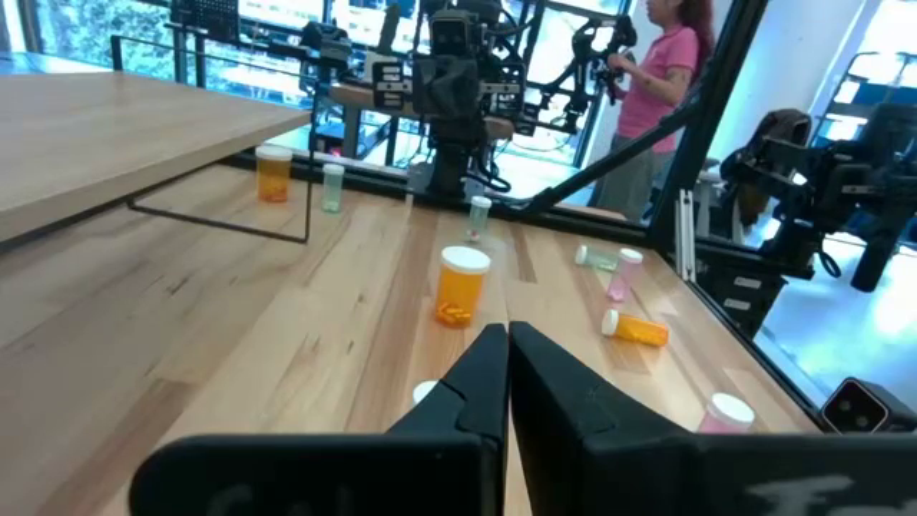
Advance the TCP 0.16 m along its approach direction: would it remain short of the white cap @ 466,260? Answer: Yep
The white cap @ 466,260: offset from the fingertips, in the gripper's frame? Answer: 0.009 m left, 0.085 m down and 0.297 m forward
